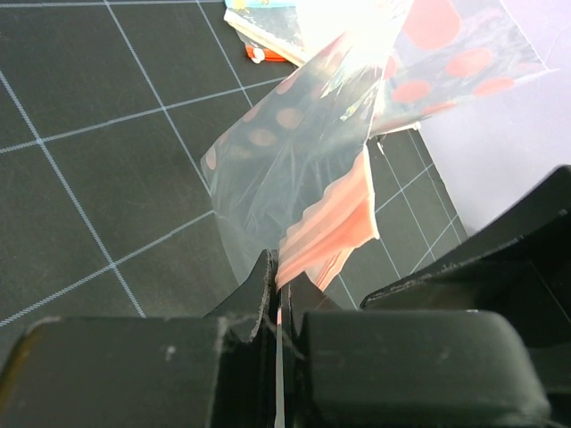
**Do you think point (62,308) or point (387,258) is closer to the camera?**
point (62,308)

**Do you think point (19,238) or point (128,177) is closer to the camera?**
point (19,238)

**Do you think point (31,218) or point (232,400) is closer to the camera?**
point (232,400)

**So how far away from us is point (5,99) in this picture?**
0.253 metres

**Length of the straight line joining point (62,308) and point (232,400)?**
0.258 metres

**Could you work out the distance between point (31,218) and point (387,258)?**
0.410 metres

